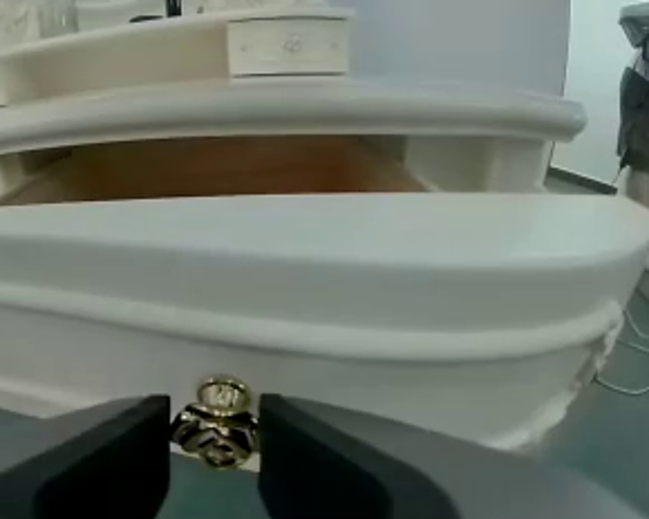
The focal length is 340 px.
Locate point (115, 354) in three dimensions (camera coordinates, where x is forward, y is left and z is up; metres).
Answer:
(0.107, 0.075, -0.037)

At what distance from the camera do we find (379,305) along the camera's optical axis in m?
0.111

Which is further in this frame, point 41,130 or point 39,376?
point 41,130

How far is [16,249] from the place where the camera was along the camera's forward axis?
0.087 metres

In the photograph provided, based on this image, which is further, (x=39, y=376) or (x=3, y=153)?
(x=3, y=153)

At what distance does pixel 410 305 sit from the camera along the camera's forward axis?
0.369 feet

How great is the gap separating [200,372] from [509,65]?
734 millimetres

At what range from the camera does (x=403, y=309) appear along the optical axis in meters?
0.113

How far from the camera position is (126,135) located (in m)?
0.187

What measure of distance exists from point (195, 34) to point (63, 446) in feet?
1.681

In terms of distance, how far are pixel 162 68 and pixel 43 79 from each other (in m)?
0.215

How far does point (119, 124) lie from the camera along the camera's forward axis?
180mm

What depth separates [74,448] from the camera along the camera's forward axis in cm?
6.0

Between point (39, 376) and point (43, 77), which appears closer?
point (39, 376)

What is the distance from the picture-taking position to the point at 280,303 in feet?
0.349

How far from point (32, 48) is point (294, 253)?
22.33 inches

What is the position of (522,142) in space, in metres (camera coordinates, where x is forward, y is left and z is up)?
(0.261, -0.161, 0.088)

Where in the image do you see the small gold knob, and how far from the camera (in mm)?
(218, 428), 102 mm
